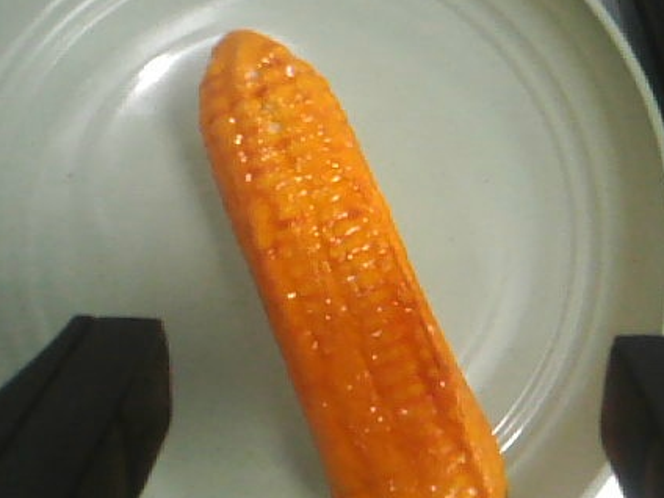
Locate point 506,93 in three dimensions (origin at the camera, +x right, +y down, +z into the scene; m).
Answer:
(0.052, -0.046, 0.223)

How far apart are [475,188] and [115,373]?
14.5 centimetres

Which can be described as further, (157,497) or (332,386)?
(157,497)

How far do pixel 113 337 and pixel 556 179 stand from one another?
15.2 centimetres

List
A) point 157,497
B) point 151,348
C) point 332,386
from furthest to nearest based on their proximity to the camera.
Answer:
point 157,497 → point 332,386 → point 151,348

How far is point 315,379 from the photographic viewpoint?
17.5 centimetres

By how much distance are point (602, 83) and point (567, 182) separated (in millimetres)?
30

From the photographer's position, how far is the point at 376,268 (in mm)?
177

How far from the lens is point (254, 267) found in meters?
0.181

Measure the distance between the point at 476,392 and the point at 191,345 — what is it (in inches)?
3.05

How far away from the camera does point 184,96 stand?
216 millimetres

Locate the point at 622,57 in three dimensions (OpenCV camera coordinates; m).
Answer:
(0.080, -0.053, 0.203)

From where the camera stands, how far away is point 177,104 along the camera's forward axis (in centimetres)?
21.6

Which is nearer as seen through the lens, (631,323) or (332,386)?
(332,386)

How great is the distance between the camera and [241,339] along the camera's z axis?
0.208 meters

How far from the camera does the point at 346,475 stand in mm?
174

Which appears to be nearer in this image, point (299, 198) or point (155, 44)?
point (299, 198)

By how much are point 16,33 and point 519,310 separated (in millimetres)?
154

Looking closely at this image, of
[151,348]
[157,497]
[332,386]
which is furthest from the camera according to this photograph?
[157,497]

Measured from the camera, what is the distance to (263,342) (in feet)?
0.686

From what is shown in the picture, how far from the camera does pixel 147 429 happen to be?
0.336ft

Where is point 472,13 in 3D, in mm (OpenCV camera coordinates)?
(42, -70, 224)
